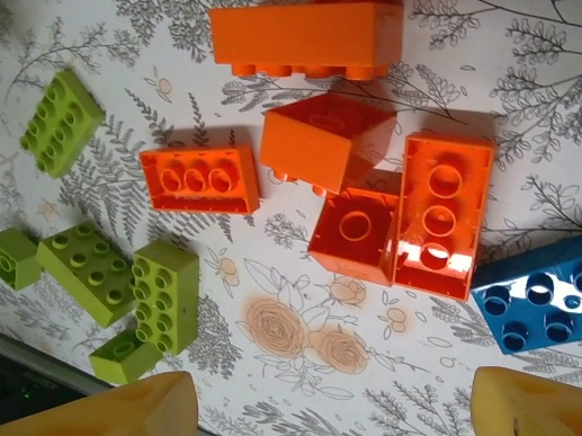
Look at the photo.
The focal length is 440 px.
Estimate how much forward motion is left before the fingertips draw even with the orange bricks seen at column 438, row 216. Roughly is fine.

About 9 cm

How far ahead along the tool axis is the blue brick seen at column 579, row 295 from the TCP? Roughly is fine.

About 6 cm

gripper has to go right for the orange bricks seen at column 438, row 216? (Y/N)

Y

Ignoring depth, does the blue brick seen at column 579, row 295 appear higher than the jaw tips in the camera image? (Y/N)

Y

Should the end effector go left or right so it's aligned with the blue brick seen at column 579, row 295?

Right

